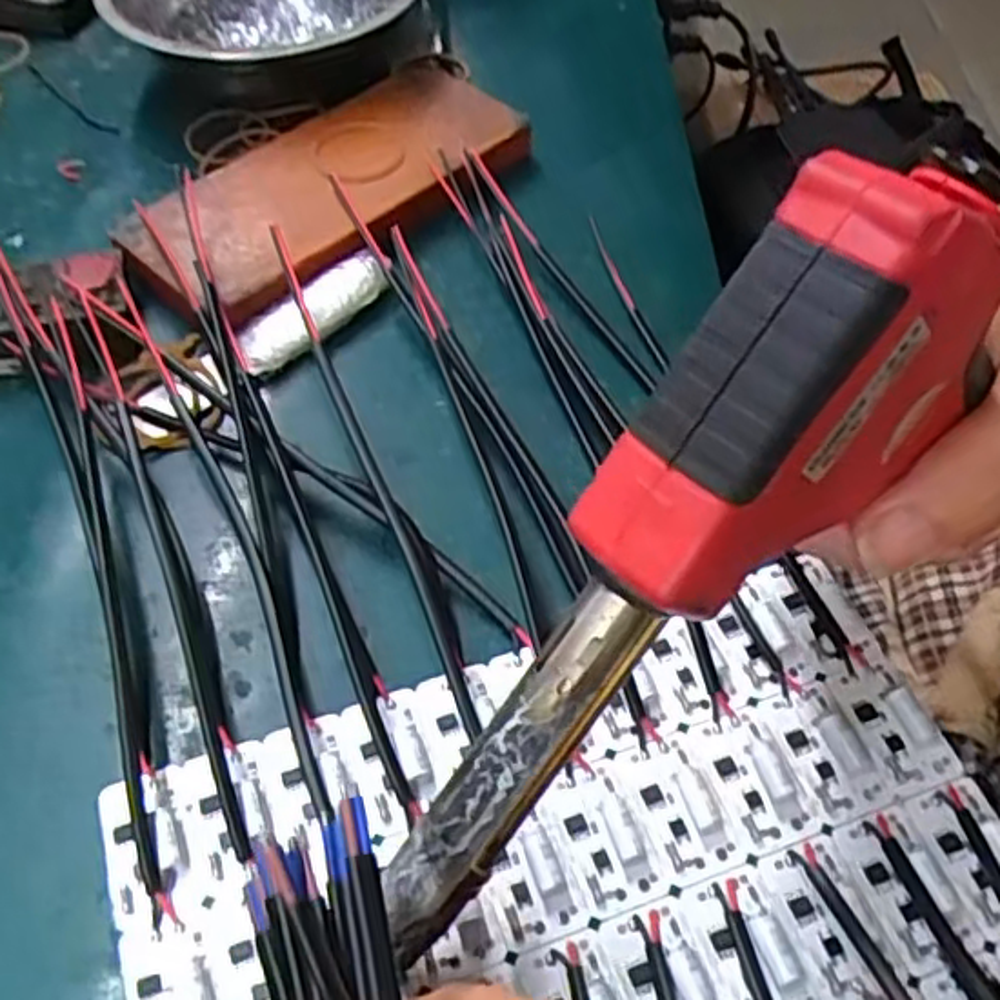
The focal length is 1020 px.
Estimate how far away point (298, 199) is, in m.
0.35
